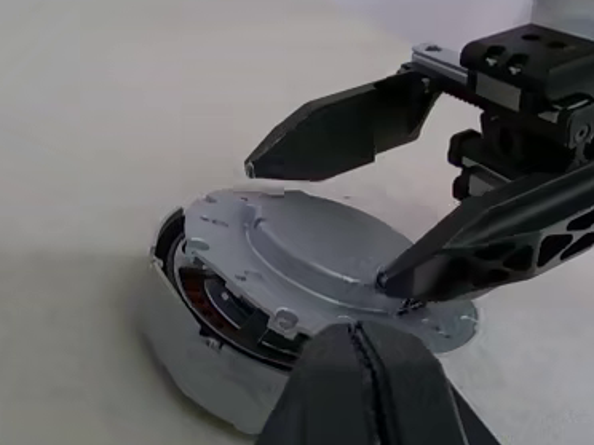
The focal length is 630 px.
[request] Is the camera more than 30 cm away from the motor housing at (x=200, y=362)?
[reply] nope
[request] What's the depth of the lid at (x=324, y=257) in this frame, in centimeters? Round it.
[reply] roughly 18 cm
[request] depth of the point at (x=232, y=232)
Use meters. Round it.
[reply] roughly 0.19 m
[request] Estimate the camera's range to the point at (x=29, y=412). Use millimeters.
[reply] roughly 170 mm
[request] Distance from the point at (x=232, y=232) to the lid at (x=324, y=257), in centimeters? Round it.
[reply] roughly 3 cm
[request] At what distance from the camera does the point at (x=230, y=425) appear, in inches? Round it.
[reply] roughly 7 in
